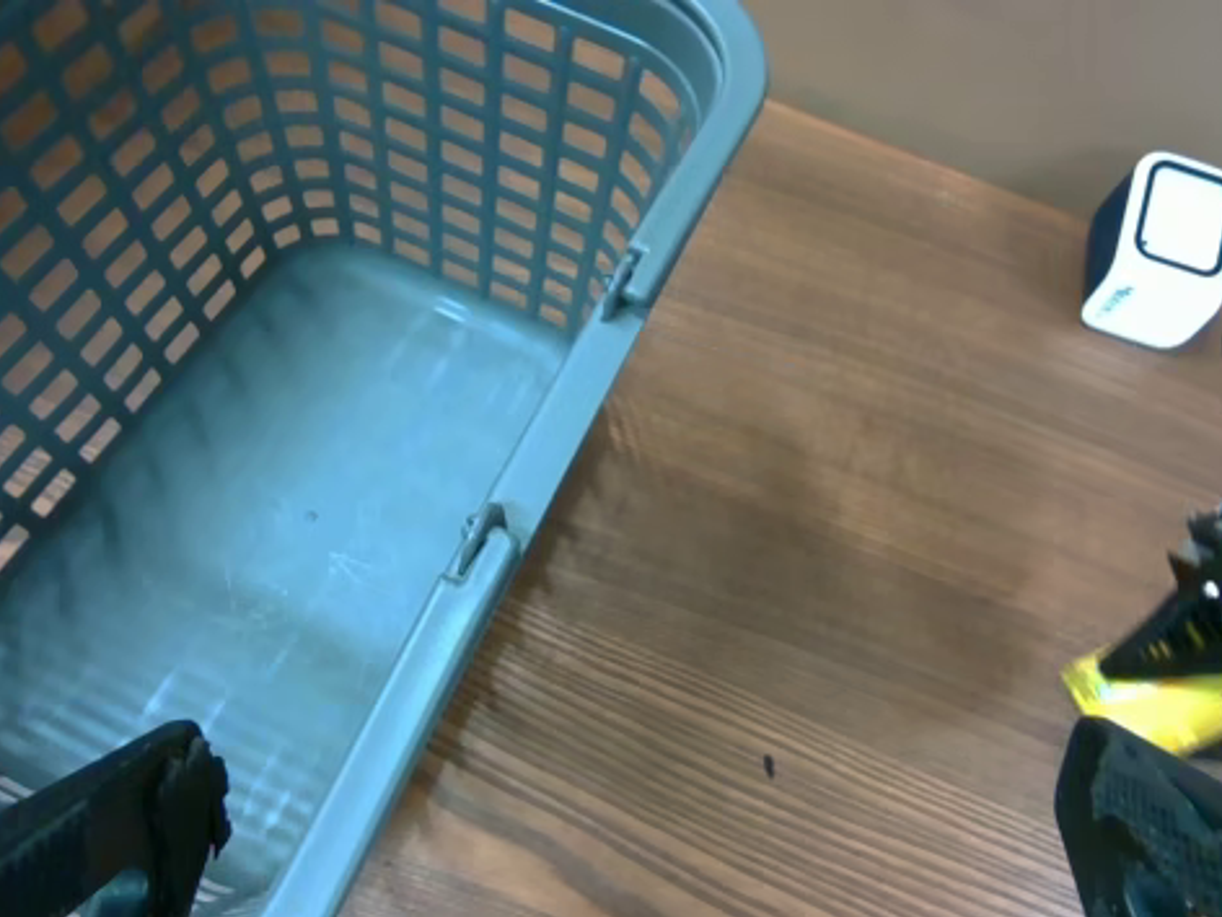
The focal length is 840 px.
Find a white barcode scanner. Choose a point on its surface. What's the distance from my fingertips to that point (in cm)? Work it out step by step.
Where the fingertips would meet: at (632, 765), depth ≈ 9.5 cm
White barcode scanner: at (1171, 216), depth ≈ 63.4 cm
Ahead = object depth − fingertip depth = 63.4 − 9.5 = 53.9 cm
Right of the fingertips ≈ 40.5 cm
Down from the fingertips ≈ -22.6 cm
Straight-line distance = √(ahead² + right² + down²) = √(53.9² + 40.5² + (-22.6)²) = 71.1 cm
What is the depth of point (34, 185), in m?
0.365
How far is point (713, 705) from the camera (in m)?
0.498
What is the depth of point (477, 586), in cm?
22.3
